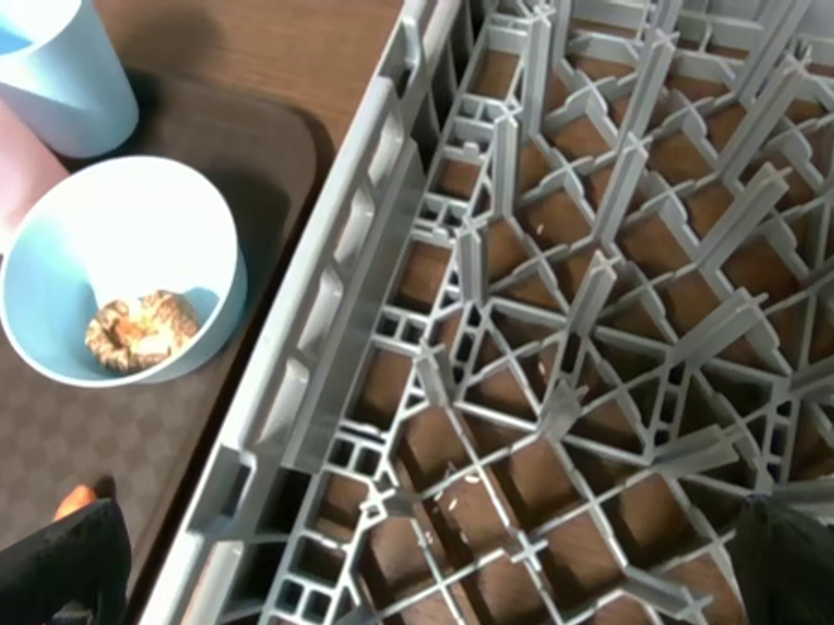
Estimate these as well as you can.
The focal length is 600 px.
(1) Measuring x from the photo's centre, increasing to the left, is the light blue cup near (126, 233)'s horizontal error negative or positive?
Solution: Positive.
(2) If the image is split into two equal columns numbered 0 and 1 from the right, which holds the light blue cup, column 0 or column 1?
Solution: Column 1.
